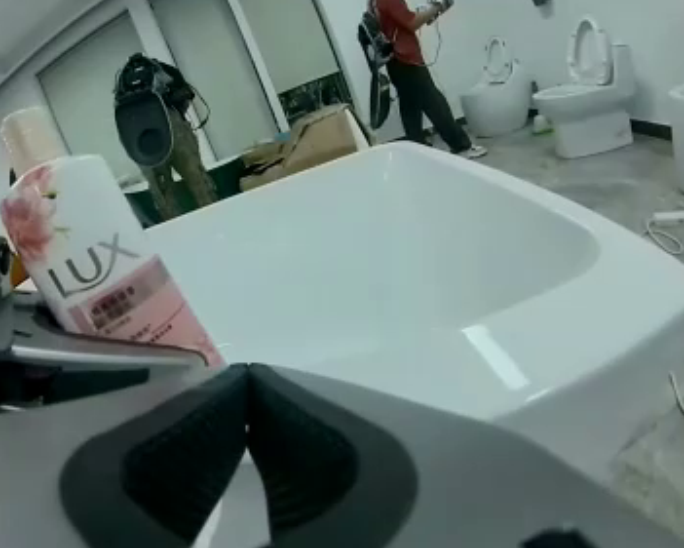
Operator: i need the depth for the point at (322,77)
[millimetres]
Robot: 2853 millimetres
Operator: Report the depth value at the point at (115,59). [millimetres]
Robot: 2095 millimetres
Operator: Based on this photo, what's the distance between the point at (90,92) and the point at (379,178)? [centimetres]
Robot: 380.7 centimetres
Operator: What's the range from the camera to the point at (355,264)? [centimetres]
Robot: 84.8 centimetres
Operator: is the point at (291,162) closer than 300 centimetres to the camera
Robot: Yep
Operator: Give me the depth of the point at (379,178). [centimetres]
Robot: 78.4 centimetres
